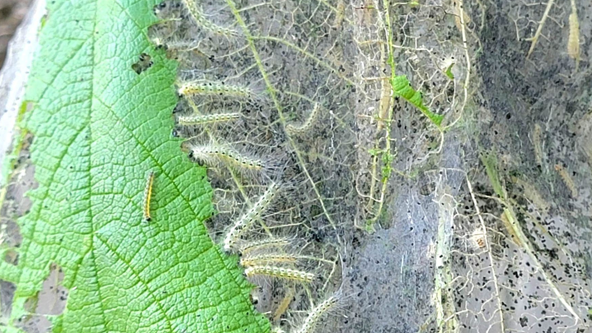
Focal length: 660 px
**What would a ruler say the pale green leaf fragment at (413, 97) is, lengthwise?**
Approximately 13 mm

